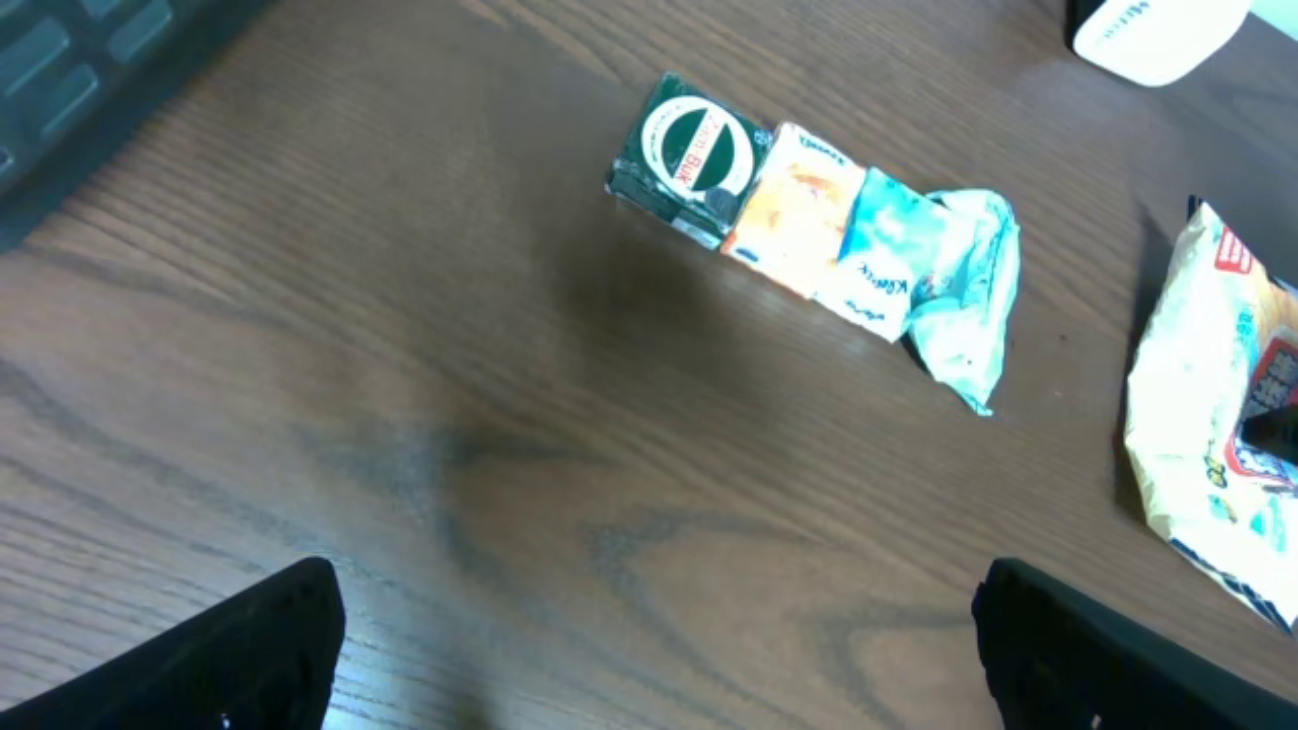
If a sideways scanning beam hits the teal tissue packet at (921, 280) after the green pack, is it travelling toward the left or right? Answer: right
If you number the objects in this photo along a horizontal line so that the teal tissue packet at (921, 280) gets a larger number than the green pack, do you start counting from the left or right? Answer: left
